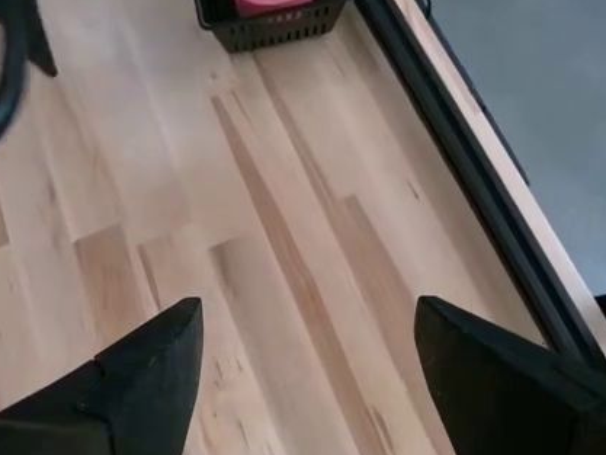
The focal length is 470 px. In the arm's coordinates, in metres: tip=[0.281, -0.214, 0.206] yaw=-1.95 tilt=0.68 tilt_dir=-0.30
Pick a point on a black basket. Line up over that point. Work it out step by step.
Black basket: at (275, 9)
Spot straight below the gripper: (308, 363)
Offset right in the image: about -0.018 m
Offset up in the image: about 0.238 m
Image right, in the arm's axes = (cos(yaw), sin(yaw)) = (cos(-1.95), sin(-1.95)) = (-0.370, -0.929)
Image up, in the arm's axes = (-sin(yaw), cos(yaw)) = (0.929, -0.370)
Move = offset right * image right + offset up * image up = -0.018 * (-0.370, -0.929) + 0.238 * (0.929, -0.370) = (0.228, -0.071) m
New position = tip + move = (0.281, -0.214) + (0.228, -0.071) = (0.509, -0.285) m
Distance to move = sqrt(0.228^2 + (-0.071)^2) = 0.239 m
Lined up before moving (within 0.02 m)? 0.239 >= 0.02, so no
